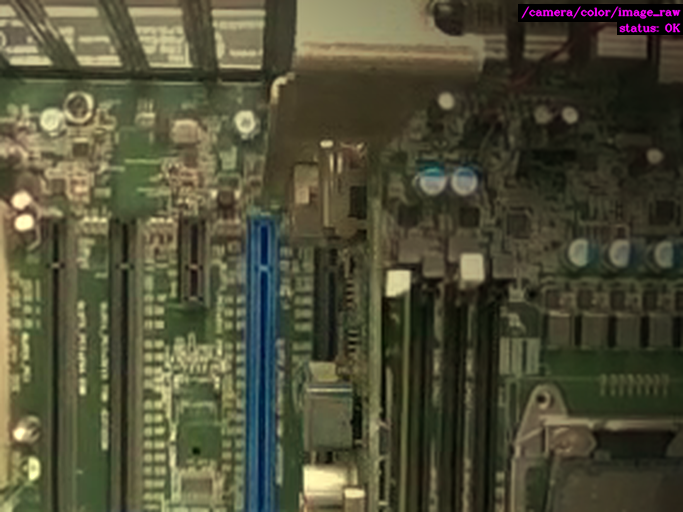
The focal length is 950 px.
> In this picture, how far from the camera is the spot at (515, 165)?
30.0 cm
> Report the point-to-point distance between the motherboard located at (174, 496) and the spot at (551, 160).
15.1 cm
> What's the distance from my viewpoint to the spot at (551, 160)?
29.0 cm
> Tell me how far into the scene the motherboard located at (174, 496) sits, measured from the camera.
28.2 cm
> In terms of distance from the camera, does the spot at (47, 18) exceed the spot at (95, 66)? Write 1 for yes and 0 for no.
0
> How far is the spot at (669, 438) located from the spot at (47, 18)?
21.7 cm
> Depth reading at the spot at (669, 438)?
29.6 cm
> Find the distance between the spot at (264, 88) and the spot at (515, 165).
8.0 cm
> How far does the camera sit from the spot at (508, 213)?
29.9 cm
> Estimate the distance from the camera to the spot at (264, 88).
29.7 cm
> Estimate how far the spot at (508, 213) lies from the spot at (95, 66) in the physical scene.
13.1 cm
